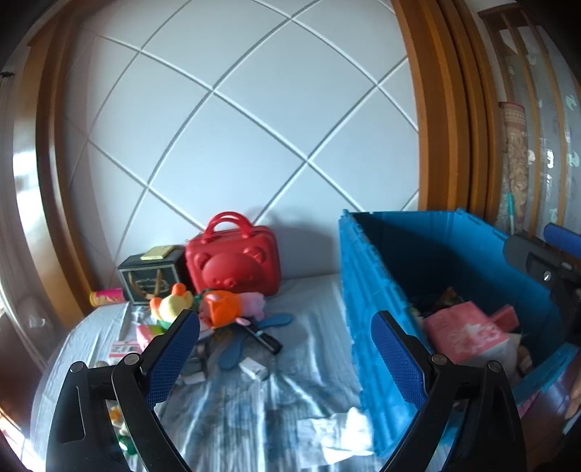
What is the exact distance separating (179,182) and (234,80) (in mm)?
408

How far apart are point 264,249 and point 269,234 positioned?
0.06 meters

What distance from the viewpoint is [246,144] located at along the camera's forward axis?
683mm

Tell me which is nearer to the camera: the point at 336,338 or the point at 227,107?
the point at 336,338

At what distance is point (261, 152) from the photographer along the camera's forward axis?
699 mm

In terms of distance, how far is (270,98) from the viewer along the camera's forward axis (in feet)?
2.06

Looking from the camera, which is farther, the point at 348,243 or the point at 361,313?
the point at 348,243

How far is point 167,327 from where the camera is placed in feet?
1.80

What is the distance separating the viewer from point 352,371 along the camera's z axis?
44.9 centimetres

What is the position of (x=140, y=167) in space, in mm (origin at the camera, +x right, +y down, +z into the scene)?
(-542, -298, 667)

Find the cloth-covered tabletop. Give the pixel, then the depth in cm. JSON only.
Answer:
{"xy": [291, 367], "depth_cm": 48.5}

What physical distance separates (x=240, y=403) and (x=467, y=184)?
3.335 feet

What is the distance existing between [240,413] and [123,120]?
1008mm

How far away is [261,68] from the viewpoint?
0.58 m

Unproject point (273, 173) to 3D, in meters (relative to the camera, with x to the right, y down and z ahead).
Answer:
(-0.045, -0.254, 0.730)

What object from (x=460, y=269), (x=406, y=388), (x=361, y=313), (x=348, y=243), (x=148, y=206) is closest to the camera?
(x=406, y=388)

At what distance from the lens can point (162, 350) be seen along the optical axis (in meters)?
0.07

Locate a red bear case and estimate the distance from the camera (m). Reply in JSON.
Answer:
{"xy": [232, 263], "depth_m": 0.654}

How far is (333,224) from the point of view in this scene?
2.683 feet
